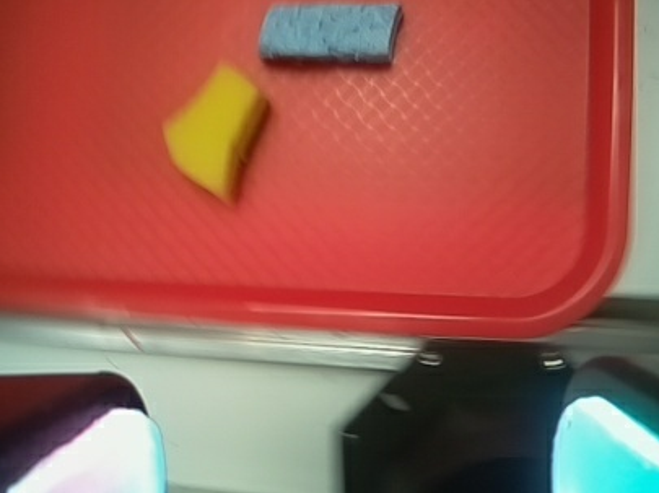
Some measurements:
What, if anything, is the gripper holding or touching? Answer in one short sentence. The gripper does not appear to be holding anything.
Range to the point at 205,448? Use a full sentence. As far as I can tell, the point at 205,448 is 0.288 meters from the camera.
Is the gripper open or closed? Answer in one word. Open
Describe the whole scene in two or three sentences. A red tray with a textured surface and a raised rim fills most of the upper part of the view, with a yellow block-like piece and a blue rectangular piece lying on it. Below the tray are a pale surface and a metallic-looking strip. Dark parts of the gripper, with bright glowing patches on its fingers, show along the bottom edge.
